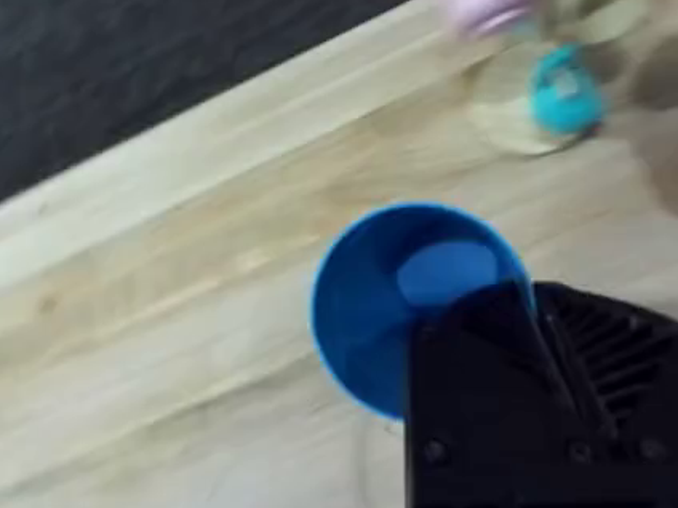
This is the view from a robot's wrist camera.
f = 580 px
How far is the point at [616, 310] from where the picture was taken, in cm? 16.7 cm
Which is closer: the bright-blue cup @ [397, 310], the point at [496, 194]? The bright-blue cup @ [397, 310]
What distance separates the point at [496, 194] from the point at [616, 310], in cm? 31.7 cm
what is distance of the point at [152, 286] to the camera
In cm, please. 55.8 cm
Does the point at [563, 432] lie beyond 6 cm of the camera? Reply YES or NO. YES
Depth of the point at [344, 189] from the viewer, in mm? 517 mm
